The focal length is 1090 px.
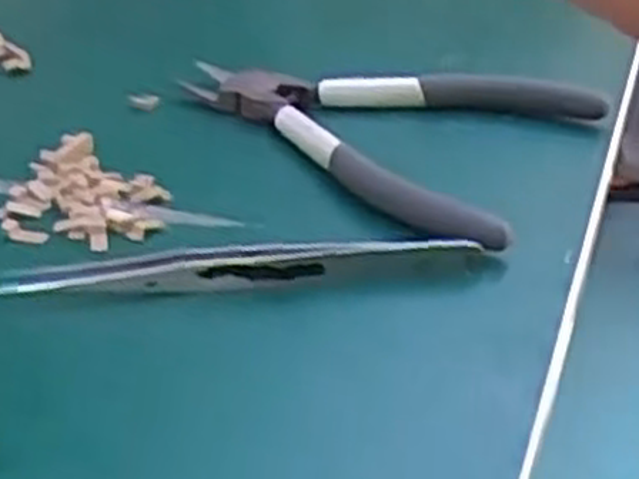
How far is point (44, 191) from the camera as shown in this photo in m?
0.347

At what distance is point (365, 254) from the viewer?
0.309 m

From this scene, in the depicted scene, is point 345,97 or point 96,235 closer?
point 96,235

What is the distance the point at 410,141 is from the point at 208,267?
0.347ft

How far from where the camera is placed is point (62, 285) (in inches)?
11.74

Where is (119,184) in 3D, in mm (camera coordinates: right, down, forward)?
(-62, -17, 350)

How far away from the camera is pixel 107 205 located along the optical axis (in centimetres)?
33.7

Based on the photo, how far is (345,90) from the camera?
40.3 centimetres

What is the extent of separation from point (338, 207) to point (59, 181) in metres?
0.086

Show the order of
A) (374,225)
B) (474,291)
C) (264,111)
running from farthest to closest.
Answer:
(264,111)
(374,225)
(474,291)

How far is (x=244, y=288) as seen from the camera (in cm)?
30.5

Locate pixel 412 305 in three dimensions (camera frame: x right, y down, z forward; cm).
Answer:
(2.6, 1.9, 30.7)

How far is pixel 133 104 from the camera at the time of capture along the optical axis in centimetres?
40.0

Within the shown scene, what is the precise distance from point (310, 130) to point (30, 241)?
10.0 cm

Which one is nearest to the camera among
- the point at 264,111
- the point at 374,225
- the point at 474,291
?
the point at 474,291

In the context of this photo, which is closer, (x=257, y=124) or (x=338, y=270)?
(x=338, y=270)

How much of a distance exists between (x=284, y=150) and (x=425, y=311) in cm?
9.7

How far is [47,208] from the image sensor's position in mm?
340

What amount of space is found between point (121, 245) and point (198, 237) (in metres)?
0.022

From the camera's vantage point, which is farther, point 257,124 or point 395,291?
point 257,124

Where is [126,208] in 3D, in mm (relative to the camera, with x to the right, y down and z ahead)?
(-58, -9, 339)

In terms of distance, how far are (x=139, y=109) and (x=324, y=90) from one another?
6.6cm

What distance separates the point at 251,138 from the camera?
0.388 m
